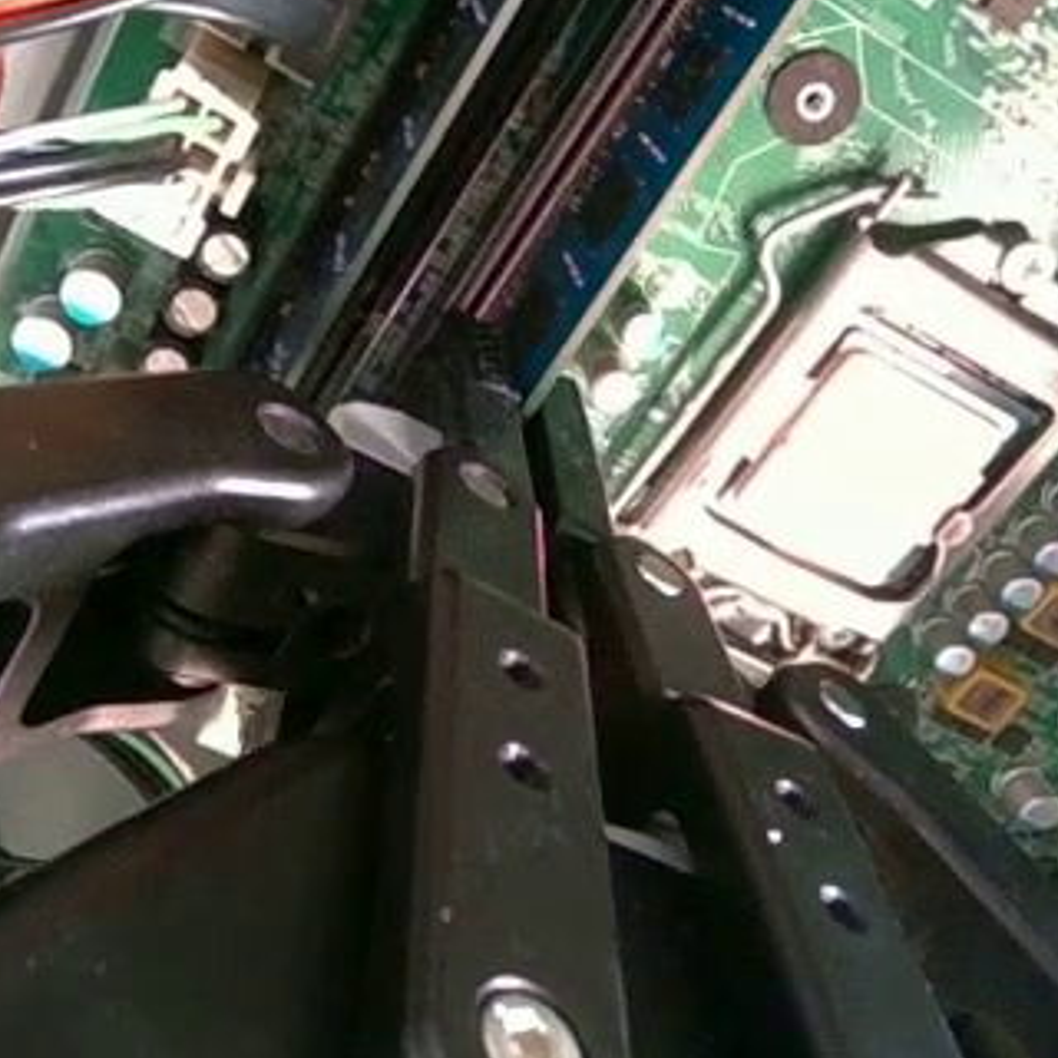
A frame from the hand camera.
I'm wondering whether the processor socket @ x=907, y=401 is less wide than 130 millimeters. Yes
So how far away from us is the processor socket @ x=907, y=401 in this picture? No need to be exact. 182 millimeters
